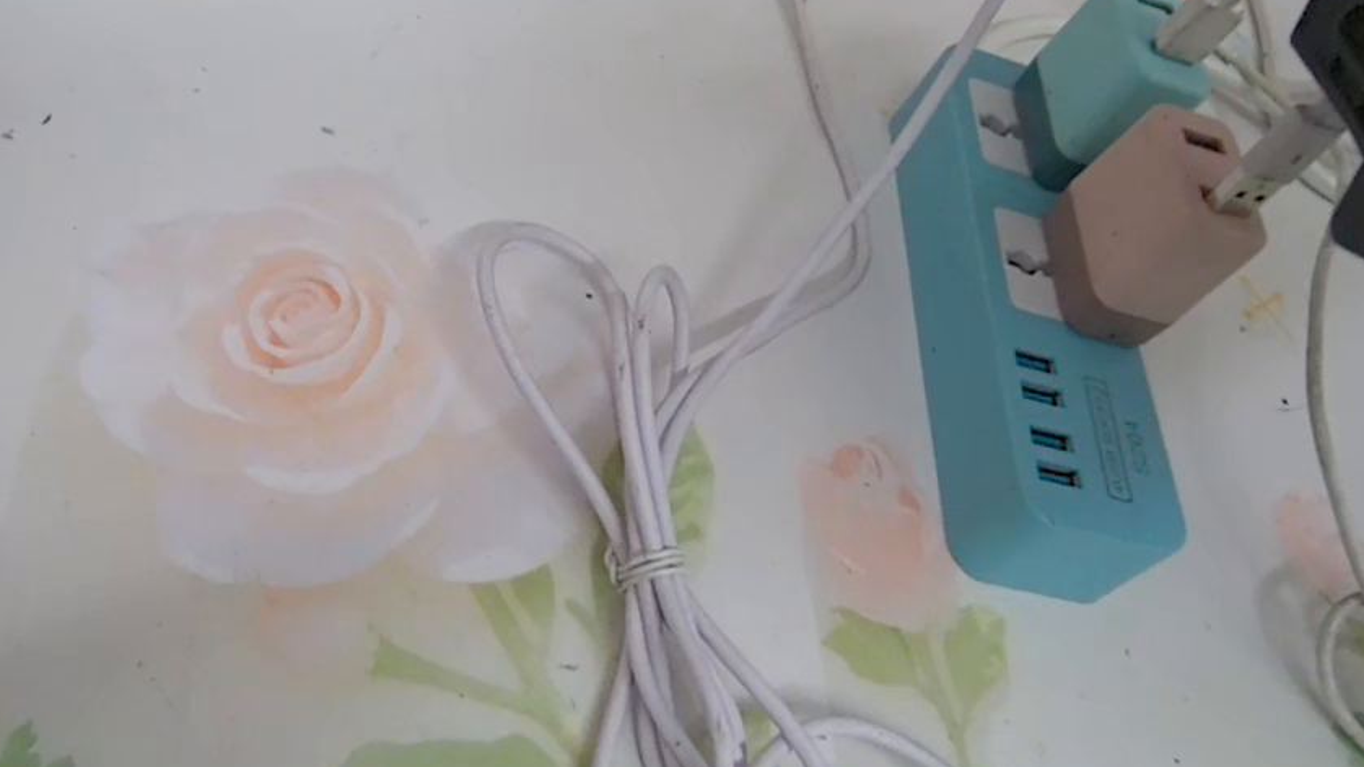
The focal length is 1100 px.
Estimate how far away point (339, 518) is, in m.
0.24
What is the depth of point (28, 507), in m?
0.22
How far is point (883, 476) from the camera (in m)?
0.30
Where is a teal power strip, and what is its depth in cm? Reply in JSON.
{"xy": [1065, 523], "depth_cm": 27.1}
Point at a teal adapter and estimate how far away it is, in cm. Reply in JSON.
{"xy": [1097, 75], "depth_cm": 30.9}
